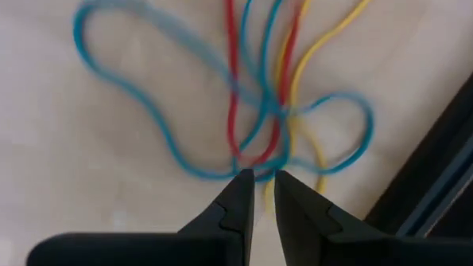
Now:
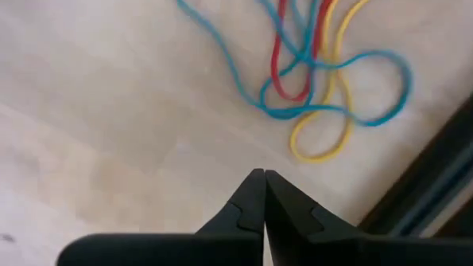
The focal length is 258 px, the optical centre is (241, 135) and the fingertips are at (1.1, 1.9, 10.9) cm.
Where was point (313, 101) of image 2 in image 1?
[280, 154]
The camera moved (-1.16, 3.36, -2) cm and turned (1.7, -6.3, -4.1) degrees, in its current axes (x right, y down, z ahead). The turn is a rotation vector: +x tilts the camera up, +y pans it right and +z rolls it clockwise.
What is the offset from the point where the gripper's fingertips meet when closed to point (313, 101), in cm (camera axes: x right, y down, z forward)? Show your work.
Match in image 1: (280, 154)
Lens distortion: small
With the camera's turn undone = (280, 154) rotated by (-1.7, 6.3, 4.1) degrees = (308, 166)
Disparity in y = 166 − 101 = 65 px
Pixels from centre = 166 − 135 = 31 px
Depth = (focal length × move down − pixels from centre × move ahead) / disparity = (258 × 3.36 − 31 × (-2)) / 65 = (866.88 − (-62)) / 65 = 928.88 / 65 = 14.3 cm
Right of the camera = (x − centre x) × depth / focal length = (313 − 241) × 14.3 / 258 = 4.0 cm
Down from the camera = (y − centre y) × depth / focal length = (101 − 135) × 14.3 / 258 = -1.9 cm
From the fingertips = (right, down, depth) − fingertips = (4.0, -1.9, 14.3) − (1.1, 1.9, 10.9) = (2.9, -3.8, 3.4) cm
Would the fingertips close on that exact spot? no
